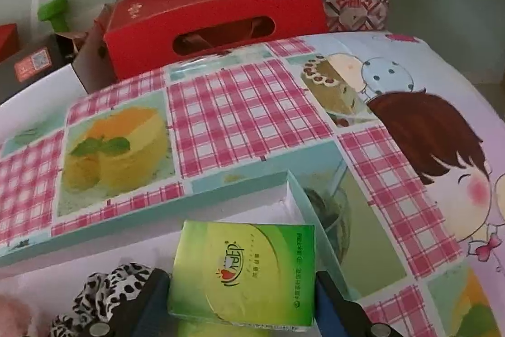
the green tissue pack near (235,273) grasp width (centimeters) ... 6.2
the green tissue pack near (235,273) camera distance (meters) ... 0.117
